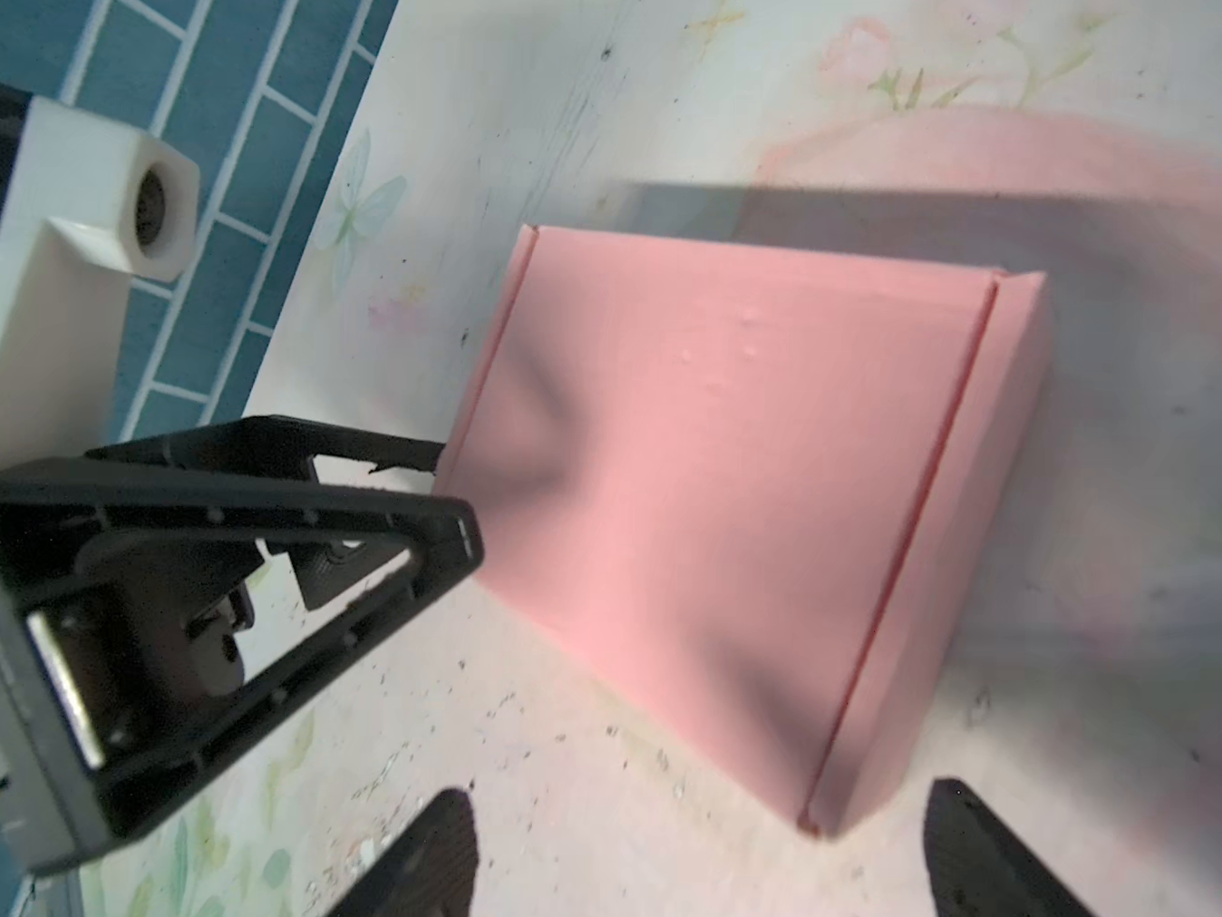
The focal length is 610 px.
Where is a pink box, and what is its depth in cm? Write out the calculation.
Position in the image: (741, 427)
Edges: (641, 706), (801, 251)
Span in pixels = sqrt((801 - 641)^2 + (706 - 251)^2) = 482 px
Actual span: about 10.3 cm
Distance from the camera = focal length * actual span / span in pixels = 610 * 10.3 / 482 = 13.0 cm
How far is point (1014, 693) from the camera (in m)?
0.13
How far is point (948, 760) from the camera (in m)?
0.14
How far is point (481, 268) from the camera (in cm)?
29.6
